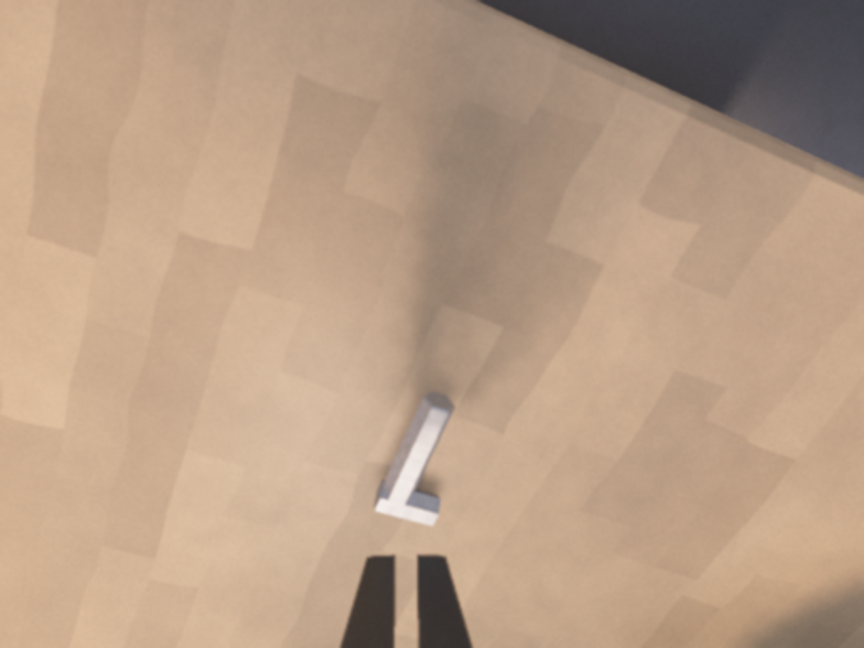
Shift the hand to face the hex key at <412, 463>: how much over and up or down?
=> Right: 0.1 centimetres and up: 0.7 centimetres.
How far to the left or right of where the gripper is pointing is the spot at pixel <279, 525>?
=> Left: 3.2 centimetres.
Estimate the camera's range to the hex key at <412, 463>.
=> 15.4 centimetres.
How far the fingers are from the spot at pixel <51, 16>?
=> 11.7 centimetres.
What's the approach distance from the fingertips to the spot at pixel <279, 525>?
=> 3.0 centimetres.
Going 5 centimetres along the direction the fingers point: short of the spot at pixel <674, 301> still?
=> Nope.
